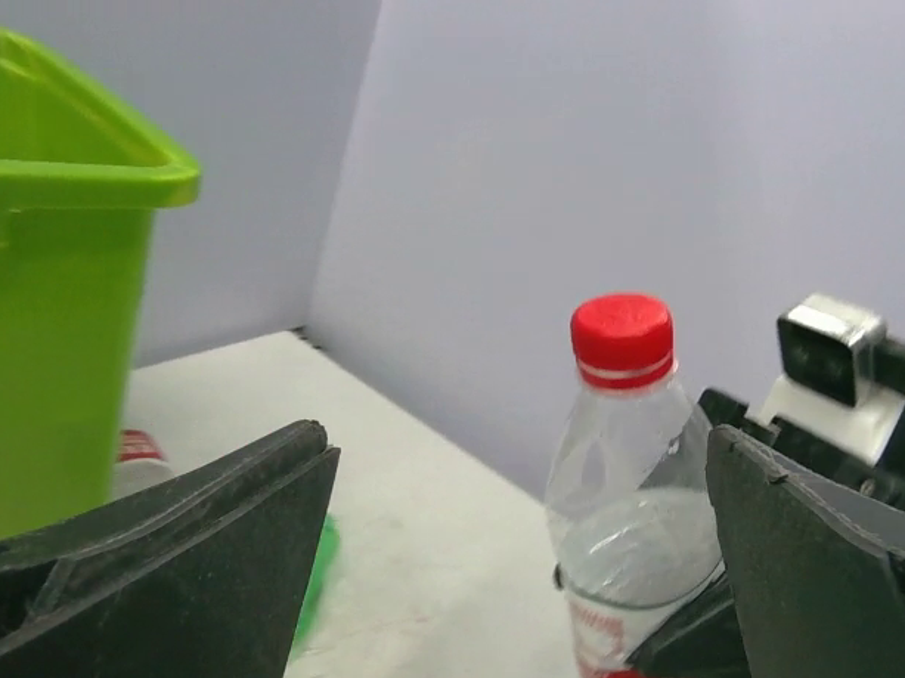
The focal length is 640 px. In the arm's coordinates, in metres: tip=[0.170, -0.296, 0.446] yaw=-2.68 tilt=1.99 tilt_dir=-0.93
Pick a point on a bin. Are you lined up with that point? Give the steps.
Bin: at (46, 169)
Going straight down, the gripper lands: below the picture
Gap right in the picture ≈ -0.236 m
Gap up in the picture ≈ 0.190 m
Picture right, in the arm's axes = (cos(yaw), sin(yaw)) = (cos(-2.68), sin(-2.68)) = (-0.895, -0.445)
Picture up, in the arm's axes = (-sin(yaw), cos(yaw)) = (0.445, -0.895)
Move = gap right × picture right + gap up × picture up = -0.236 × (-0.895, -0.445) + 0.190 × (0.445, -0.895) = (0.296, -0.065) m
Goal = tip + move = (0.170, -0.296) + (0.296, -0.065) = (0.466, -0.361) m
Distance to move = √(0.296² + (-0.065)²) = 0.303 m
Lined up (within 0.02 m)? 0.303 ≥ 0.02, so no
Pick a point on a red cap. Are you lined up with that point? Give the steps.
Red cap: at (620, 324)
Going straight down, the gripper lands: below the picture
Gap right in the picture ≈ 0.025 m
Gap up in the picture ≈ 0.050 m
Picture right, in the arm's axes = (cos(yaw), sin(yaw)) = (cos(-2.68), sin(-2.68)) = (-0.895, -0.445)
Picture up, in the arm's axes = (-sin(yaw), cos(yaw)) = (0.445, -0.895)
Move = gap right × picture right + gap up × picture up = 0.025 × (-0.895, -0.445) + 0.050 × (0.445, -0.895) = (0.000, -0.056) m
Goal = tip + move = (0.170, -0.296) + (0.000, -0.056) = (0.170, -0.352) m
Distance to move = √(0.000² + (-0.056)²) = 0.056 m
Lined up (within 0.02 m)? 0.056 ≥ 0.02, so no
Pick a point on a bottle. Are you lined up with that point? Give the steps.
Bottle: at (629, 510)
Going straight down, the gripper lands: below the picture
Gap right in the picture ≈ 0.055 m
Gap up in the picture ≈ 0.051 m
Picture right, in the arm's axes = (cos(yaw), sin(yaw)) = (cos(-2.68), sin(-2.68)) = (-0.895, -0.445)
Picture up, in the arm's axes = (-sin(yaw), cos(yaw)) = (0.445, -0.895)
Move = gap right × picture right + gap up × picture up = 0.055 × (-0.895, -0.445) + 0.051 × (0.445, -0.895) = (-0.027, -0.070) m
Goal = tip + move = (0.170, -0.296) + (-0.027, -0.070) = (0.143, -0.366) m
Distance to move = √((-0.027)² + (-0.070)²) = 0.075 m
Lined up (within 0.02 m)? 0.075 ≥ 0.02, so no
